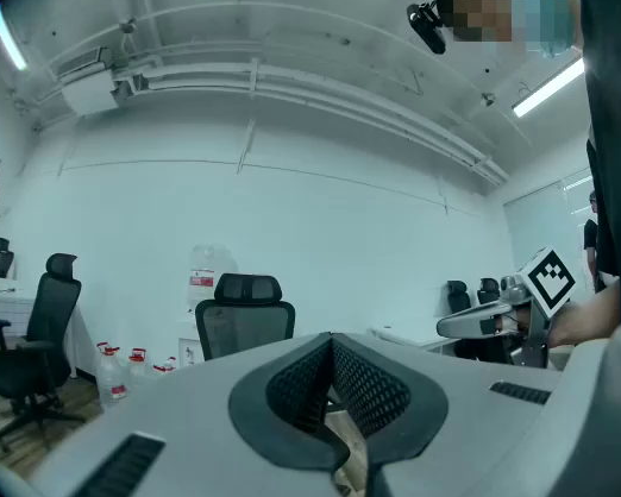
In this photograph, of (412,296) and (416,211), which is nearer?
(412,296)

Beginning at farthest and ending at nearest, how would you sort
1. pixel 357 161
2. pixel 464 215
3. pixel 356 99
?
pixel 464 215 > pixel 357 161 > pixel 356 99

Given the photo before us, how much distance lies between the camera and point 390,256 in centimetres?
167.7

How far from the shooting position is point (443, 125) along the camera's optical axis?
193.5 cm

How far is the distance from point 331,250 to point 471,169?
2578mm

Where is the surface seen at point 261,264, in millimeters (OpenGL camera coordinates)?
(-398, -128, -1428)

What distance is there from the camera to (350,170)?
6.034 ft

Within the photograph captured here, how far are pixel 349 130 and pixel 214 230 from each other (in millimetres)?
1952

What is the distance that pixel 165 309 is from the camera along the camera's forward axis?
1190 millimetres

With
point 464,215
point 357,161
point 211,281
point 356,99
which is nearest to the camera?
point 211,281

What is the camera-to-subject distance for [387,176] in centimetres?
193.5

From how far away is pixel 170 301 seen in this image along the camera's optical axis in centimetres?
121.5

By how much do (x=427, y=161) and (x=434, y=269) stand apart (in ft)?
5.509

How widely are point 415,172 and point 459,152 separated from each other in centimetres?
73.7

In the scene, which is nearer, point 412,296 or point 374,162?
point 412,296

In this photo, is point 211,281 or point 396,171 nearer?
point 211,281

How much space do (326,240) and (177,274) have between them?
1.270 m

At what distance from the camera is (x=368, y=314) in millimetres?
1488

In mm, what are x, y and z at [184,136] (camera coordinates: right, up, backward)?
(-1374, 1194, -1561)

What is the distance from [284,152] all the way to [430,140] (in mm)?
1748

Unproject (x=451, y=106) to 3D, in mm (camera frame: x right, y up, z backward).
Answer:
(1988, 2097, -1721)

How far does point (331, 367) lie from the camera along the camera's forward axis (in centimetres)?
9.3

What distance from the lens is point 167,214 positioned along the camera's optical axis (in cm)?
136.3
